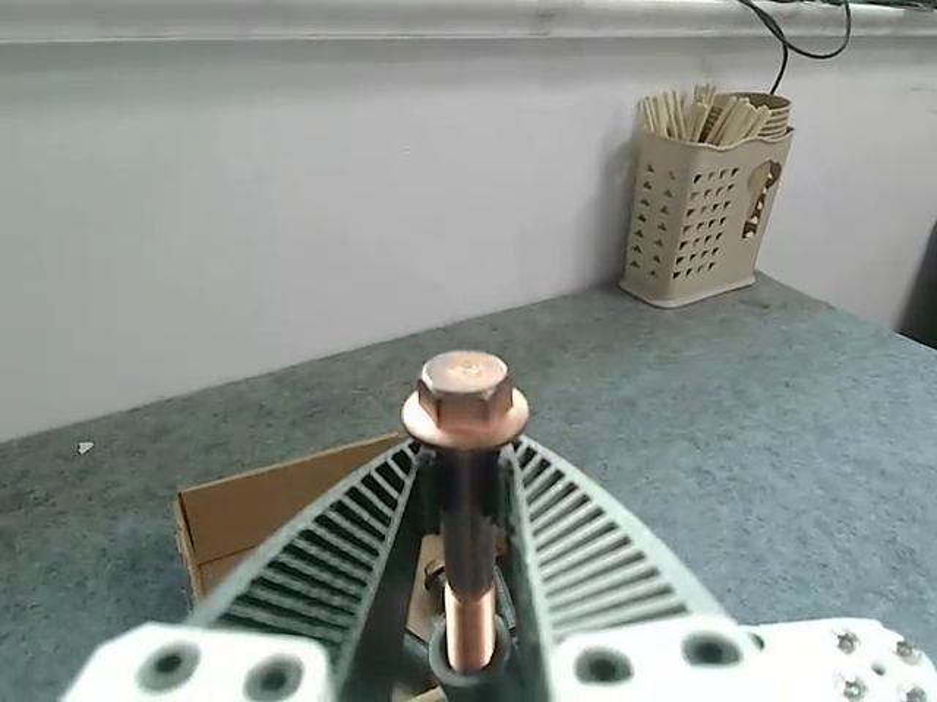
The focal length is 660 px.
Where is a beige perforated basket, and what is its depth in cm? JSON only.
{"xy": [704, 198], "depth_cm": 54.8}
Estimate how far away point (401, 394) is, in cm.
47.8
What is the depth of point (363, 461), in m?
0.355
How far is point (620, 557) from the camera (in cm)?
9.2
